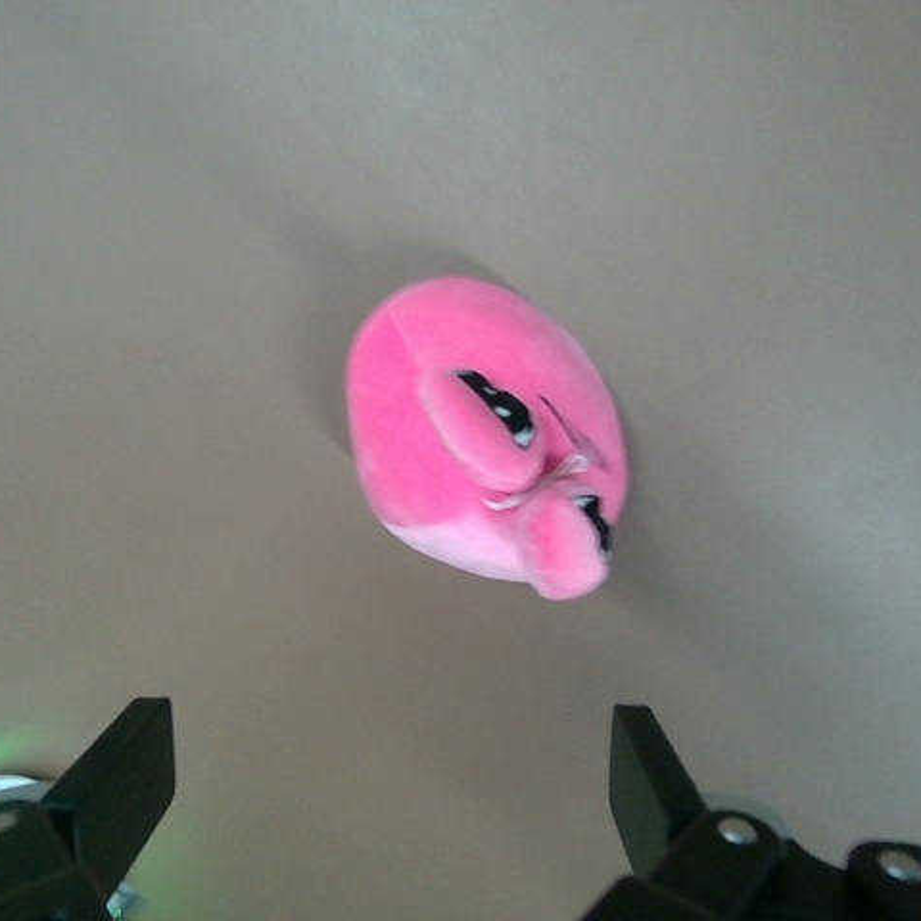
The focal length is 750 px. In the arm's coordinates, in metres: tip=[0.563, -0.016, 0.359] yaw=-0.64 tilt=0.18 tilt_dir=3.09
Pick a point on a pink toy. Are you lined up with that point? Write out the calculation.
Pink toy: at (482, 417)
Where the gripper would land: (480, 520)
Error right in the image ≈ 0.005 m
Error up in the image ≈ 0.054 m
Image right, in the arm's axes = (cos(yaw), sin(yaw)) = (cos(-0.64), sin(-0.64)) = (0.802, -0.597)
Image up, in the arm's axes = (-sin(yaw), cos(yaw)) = (0.597, 0.802)
Move = error right × image right + error up × image up = 0.005 × (0.802, -0.597) + 0.054 × (0.597, 0.802) = (0.036, 0.040) m
New position = tip + move = (0.563, -0.016) + (0.036, 0.040) = (0.599, 0.024) m
Length of the move = √(0.036² + 0.040²) = 0.054 m
Lined up (within 0.02 m)? 0.054 ≥ 0.02, so no
